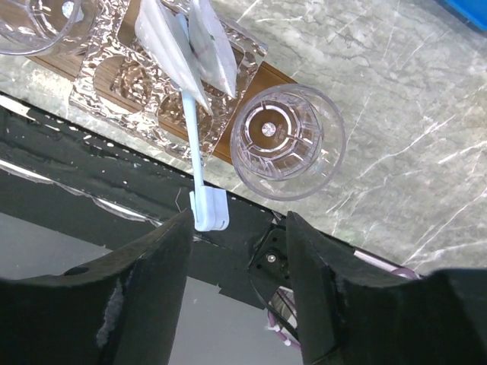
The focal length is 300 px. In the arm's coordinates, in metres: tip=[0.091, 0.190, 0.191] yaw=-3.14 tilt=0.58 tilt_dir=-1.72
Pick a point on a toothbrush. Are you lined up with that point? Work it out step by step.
Toothbrush: pixel (208, 201)
Spot straight below the gripper: (230, 152)
Error right in the picture ≈ -0.017 m
Error up in the picture ≈ -0.007 m
Picture right, in the arm's axes = (cos(yaw), sin(yaw)) = (cos(-3.14), sin(-3.14)) = (-1.000, -0.002)
Picture up, in the arm's axes = (-sin(yaw), cos(yaw)) = (0.002, -1.000)
Move = error right × picture right + error up × picture up = -0.017 × (-1.000, -0.002) + (-0.007) × (0.002, -1.000) = (0.017, 0.007) m
Goal = tip + move = (0.091, 0.190) + (0.017, 0.007) = (0.108, 0.197) m
Distance to move = √(0.017² + 0.007²) = 0.018 m
Lined up (within 0.02 m)? 0.018 < 0.02, so yes
